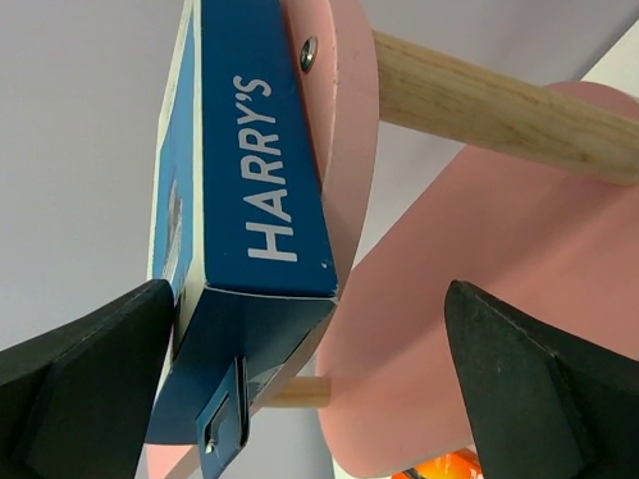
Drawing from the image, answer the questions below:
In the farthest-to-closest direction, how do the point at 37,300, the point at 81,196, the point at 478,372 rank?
the point at 37,300
the point at 81,196
the point at 478,372

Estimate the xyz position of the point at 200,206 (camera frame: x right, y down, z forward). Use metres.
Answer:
(-0.032, -0.009, 0.133)

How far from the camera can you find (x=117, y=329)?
0.354 feet

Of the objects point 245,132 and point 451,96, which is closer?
point 245,132

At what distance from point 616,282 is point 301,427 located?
78.7cm

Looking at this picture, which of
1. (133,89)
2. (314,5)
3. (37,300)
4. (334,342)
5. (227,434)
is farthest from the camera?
(37,300)

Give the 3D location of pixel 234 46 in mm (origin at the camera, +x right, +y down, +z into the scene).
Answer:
(-30, -68, 175)

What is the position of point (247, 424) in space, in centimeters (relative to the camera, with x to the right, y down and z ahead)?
(-2.0, 5.0, 13.9)

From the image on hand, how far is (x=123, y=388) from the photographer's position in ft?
0.37

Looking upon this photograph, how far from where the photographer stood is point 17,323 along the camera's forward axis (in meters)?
0.73

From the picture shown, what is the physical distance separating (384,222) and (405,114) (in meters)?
0.50

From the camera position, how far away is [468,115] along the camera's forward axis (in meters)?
0.19

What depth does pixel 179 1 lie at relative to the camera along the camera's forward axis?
0.37 meters

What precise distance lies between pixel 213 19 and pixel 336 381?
0.38m

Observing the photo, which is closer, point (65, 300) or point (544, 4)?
point (544, 4)

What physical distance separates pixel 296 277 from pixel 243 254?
0.01 m

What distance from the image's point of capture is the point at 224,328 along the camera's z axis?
0.428ft

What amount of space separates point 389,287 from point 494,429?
309mm

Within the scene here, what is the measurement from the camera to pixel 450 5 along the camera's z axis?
422 mm

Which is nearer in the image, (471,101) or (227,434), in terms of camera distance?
(227,434)

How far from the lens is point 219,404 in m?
0.15

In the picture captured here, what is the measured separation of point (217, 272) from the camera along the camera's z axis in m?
0.12

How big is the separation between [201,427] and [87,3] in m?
0.34
